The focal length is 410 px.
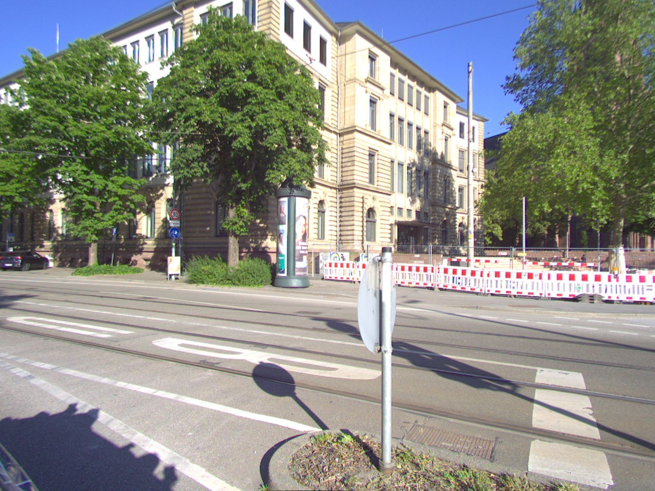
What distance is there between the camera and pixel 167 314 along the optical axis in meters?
9.97

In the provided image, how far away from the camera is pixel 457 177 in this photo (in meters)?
51.6

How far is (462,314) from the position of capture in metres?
10.9

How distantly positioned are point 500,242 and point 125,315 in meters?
75.5

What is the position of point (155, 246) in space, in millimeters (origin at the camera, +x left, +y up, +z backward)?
(13128, -108, -30795)

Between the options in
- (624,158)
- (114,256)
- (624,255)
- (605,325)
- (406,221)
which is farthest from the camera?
(406,221)

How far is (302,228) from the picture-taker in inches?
723

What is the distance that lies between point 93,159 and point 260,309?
18680 mm

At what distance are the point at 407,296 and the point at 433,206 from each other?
30.0m

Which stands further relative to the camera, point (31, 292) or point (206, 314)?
point (31, 292)

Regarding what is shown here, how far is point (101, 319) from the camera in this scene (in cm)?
897

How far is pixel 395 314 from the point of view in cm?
1059

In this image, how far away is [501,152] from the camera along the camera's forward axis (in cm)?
2962

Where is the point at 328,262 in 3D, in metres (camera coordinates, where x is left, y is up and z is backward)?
(-0.07, -1.03, -26.44)

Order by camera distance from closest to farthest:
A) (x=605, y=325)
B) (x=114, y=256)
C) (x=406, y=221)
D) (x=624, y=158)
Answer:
(x=605, y=325)
(x=624, y=158)
(x=114, y=256)
(x=406, y=221)

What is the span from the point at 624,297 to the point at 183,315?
15.0m

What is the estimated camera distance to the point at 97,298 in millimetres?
13455

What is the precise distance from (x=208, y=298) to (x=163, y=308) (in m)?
3.14

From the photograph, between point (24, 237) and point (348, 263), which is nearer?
point (348, 263)

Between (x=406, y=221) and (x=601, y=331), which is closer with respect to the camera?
(x=601, y=331)

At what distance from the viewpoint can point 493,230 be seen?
64944 mm

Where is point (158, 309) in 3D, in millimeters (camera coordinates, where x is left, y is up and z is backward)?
(4436, -1643, -10558)

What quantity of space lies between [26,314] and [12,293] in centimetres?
691
